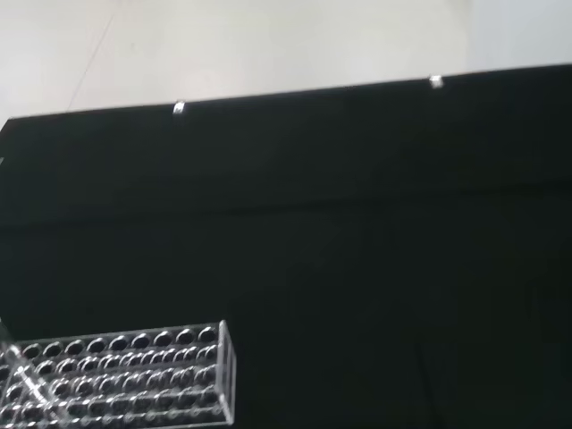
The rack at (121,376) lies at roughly 58.0 cm from the camera.
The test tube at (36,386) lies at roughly 57.8 cm from the camera.
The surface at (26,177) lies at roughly 93.0 cm from the camera.
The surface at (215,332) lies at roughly 59.2 cm from the camera.
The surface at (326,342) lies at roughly 63.7 cm from the camera.
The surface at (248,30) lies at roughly 102.2 cm from the camera.
